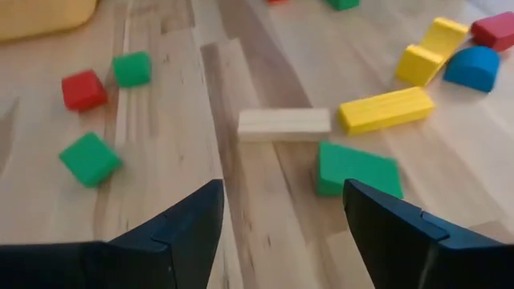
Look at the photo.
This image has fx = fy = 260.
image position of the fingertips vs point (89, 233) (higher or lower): higher
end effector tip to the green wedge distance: 8.6 cm
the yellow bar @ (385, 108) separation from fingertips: 13.9 cm
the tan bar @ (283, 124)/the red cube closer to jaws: the tan bar
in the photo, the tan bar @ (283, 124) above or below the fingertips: above
